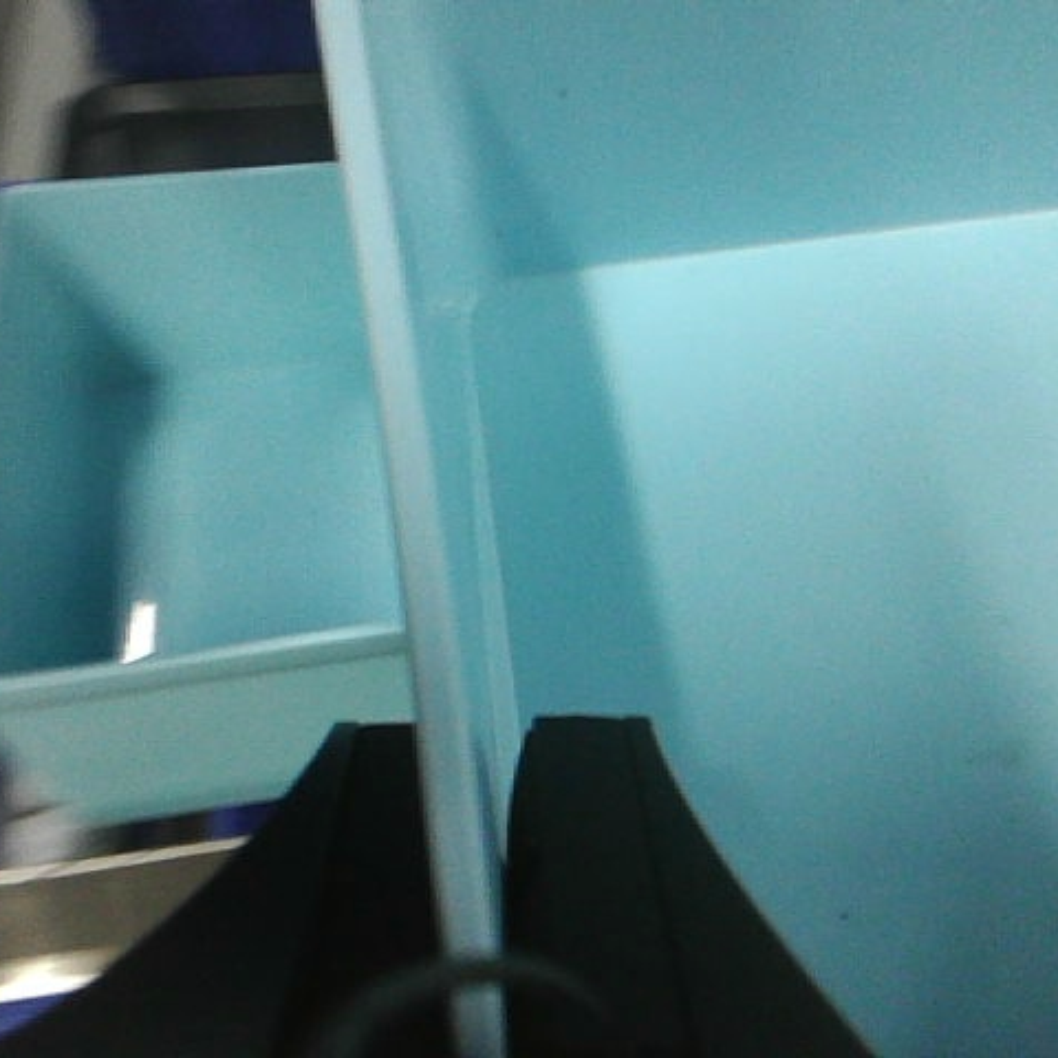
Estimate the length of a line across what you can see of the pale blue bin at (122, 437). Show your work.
Actual size ≈ 23.7 cm
Edge pixels: (93, 181), (166, 812)
Apparent size = √((166 - 93)² + (812 - 181)²) = 635 px
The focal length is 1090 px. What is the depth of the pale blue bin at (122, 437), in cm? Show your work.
Distance = focal length · actual size / apparent size = 1090 · 23.7 / 635 = 40.7 cm
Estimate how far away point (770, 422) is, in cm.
20.9
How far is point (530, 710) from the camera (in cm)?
20.0
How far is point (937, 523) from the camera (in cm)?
20.3
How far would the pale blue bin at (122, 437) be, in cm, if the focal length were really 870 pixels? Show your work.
Distance = focal length · actual size / apparent size = 870 · 23.7 / 635 = 32.5 cm
